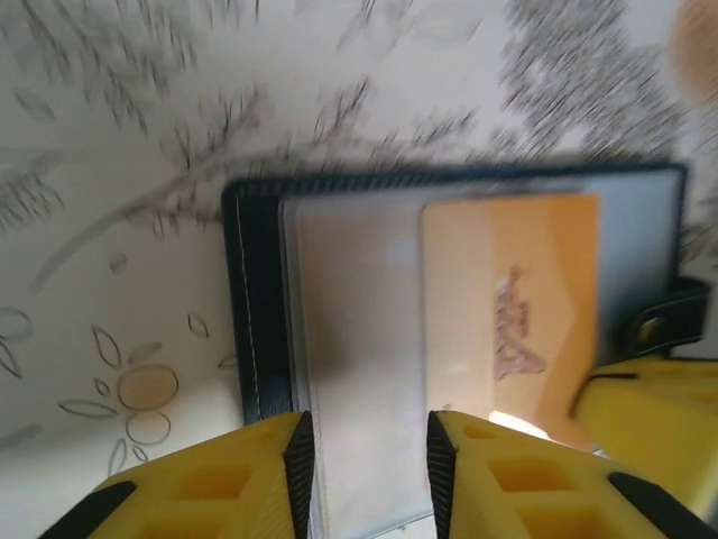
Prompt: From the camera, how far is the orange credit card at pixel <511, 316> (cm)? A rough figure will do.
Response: 13cm

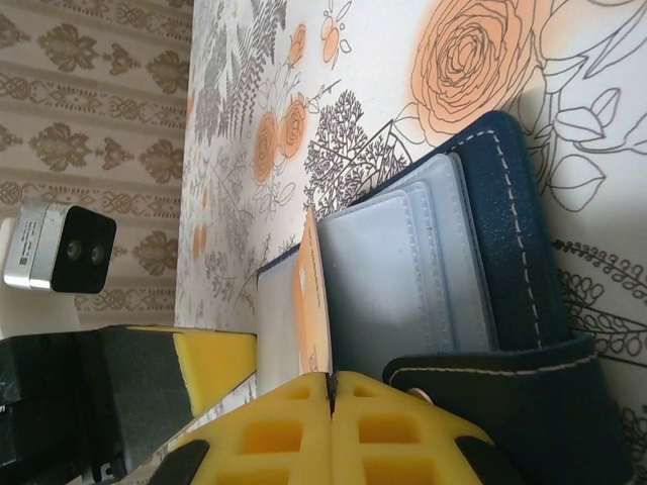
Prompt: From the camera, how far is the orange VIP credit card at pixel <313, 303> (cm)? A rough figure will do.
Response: 12cm

